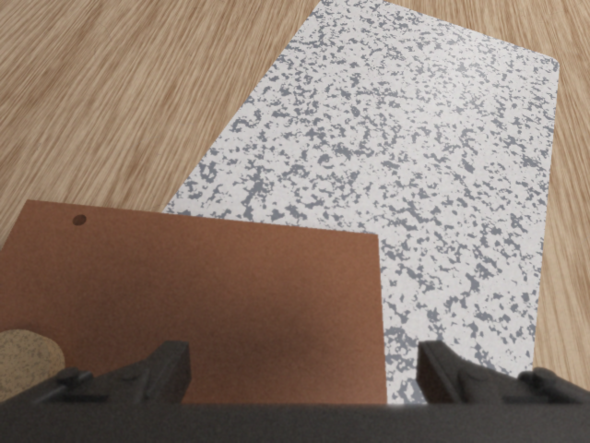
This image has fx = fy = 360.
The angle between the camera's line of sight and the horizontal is 61°.
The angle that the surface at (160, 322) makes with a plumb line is 90°.
